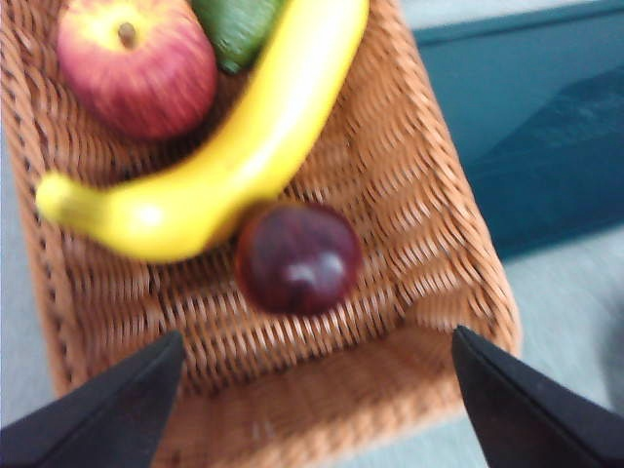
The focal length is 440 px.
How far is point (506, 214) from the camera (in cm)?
28.1
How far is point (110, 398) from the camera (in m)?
0.087
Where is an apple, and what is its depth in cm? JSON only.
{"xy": [137, 60], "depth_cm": 19.4}
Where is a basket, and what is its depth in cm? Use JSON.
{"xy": [280, 390], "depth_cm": 21.5}
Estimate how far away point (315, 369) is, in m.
0.228
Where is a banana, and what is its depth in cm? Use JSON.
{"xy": [168, 214], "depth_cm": 19.1}
